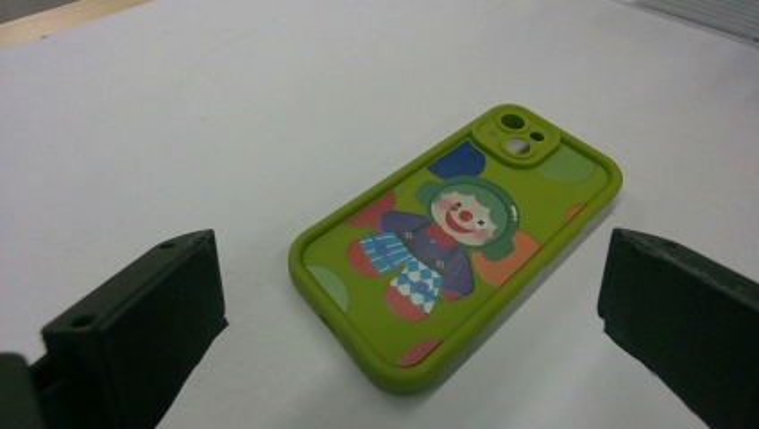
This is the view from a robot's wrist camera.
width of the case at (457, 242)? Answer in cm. 7.7
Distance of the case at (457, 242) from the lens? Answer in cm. 16.6
